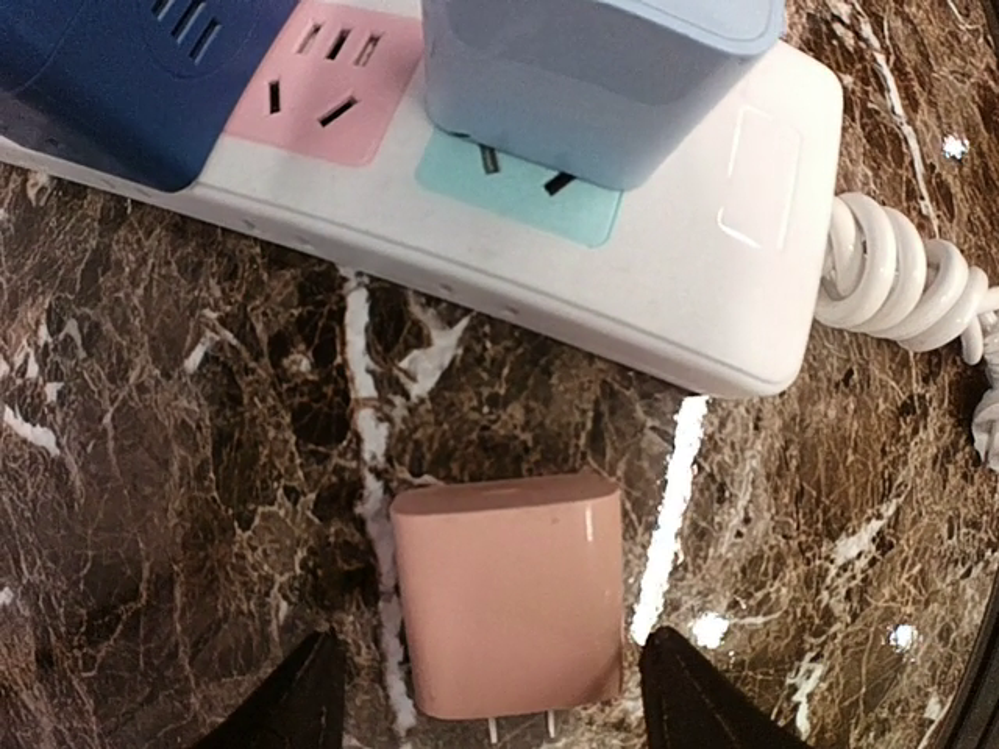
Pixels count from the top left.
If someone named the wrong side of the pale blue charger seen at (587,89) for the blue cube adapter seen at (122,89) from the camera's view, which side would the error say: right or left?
Right.
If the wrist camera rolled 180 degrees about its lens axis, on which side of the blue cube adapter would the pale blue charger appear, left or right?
Left.
